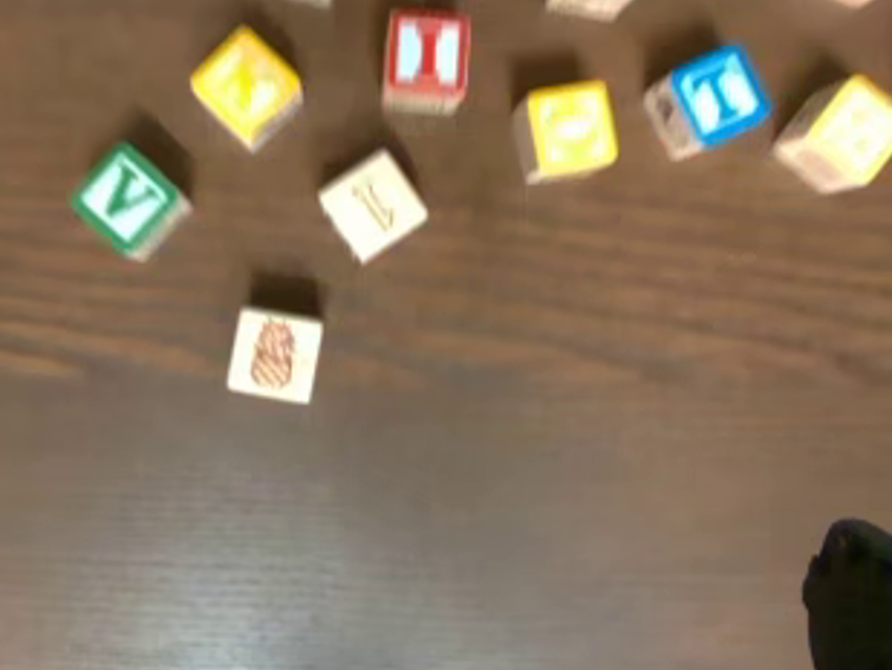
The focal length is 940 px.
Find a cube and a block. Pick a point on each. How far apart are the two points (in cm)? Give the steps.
Cube: at (847, 131), depth ~ 35.2 cm
Block: at (243, 85), depth ~ 34.6 cm
Difference across the image ~ 22.7 cm
Depth difference = 35.2 - 34.6 = 0.6 cm
Distance = sqrt(difference across the image**2 + depth difference**2) = sqrt(22.7**2 + 0.6**2) = 22.7 cm
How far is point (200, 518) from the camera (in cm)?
36.6
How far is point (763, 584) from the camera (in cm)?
37.0
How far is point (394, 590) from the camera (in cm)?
36.6
